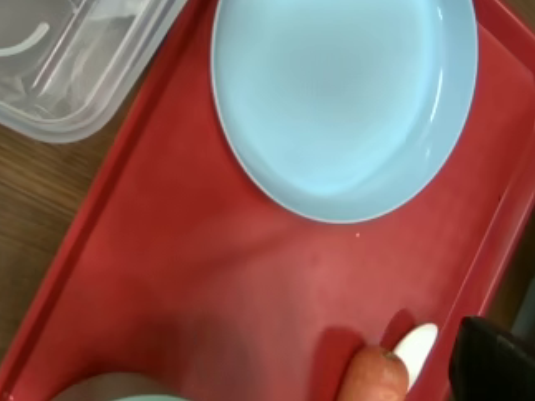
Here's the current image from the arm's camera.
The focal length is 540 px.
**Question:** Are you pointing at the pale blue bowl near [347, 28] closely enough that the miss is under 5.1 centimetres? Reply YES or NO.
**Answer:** NO

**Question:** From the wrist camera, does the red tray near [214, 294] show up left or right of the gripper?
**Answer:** From the hand's current position, the red tray near [214, 294] is to the right.

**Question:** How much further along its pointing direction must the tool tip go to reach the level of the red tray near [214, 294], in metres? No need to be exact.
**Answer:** The axial distance from the jaws to the red tray near [214, 294] is 0.17 metres.

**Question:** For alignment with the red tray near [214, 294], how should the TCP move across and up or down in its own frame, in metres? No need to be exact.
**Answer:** To line the gripper up with the red tray near [214, 294] in its own frame, it should move 0.01 metres to the right and 0.13 metres down.

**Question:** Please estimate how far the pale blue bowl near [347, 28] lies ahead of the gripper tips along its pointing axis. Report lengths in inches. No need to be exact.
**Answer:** The remaining forward travel before the fingers are even with the pale blue bowl near [347, 28] is 10 inches.

